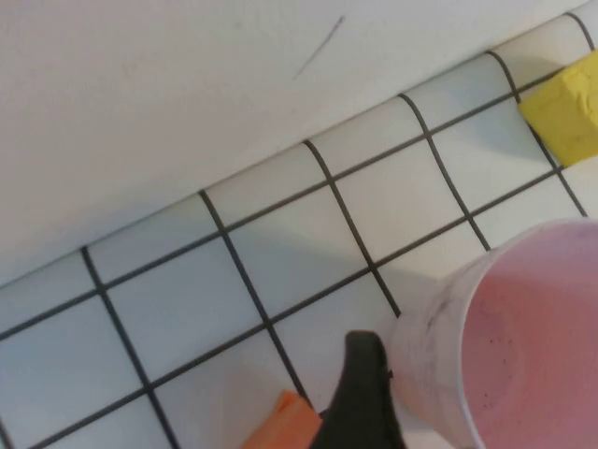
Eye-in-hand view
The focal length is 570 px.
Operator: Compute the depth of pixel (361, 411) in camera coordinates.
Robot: 8.2 cm.
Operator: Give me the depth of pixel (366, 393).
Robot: 8.7 cm.
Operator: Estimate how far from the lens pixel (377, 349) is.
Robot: 10.1 cm.
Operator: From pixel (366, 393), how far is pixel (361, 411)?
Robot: 0.5 cm.
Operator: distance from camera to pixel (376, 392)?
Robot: 8.7 cm.
